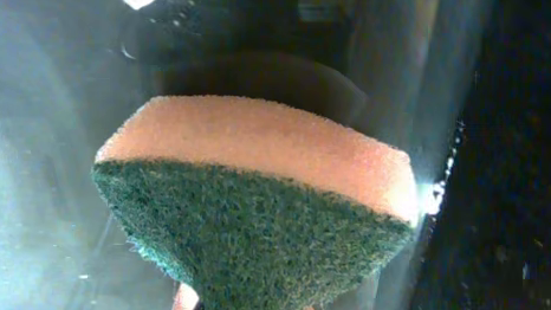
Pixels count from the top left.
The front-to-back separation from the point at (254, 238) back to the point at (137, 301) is 5.6 centimetres.
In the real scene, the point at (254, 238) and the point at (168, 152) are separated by 2.2 centimetres, point to point.
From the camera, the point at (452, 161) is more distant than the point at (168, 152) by 3.3 centimetres.
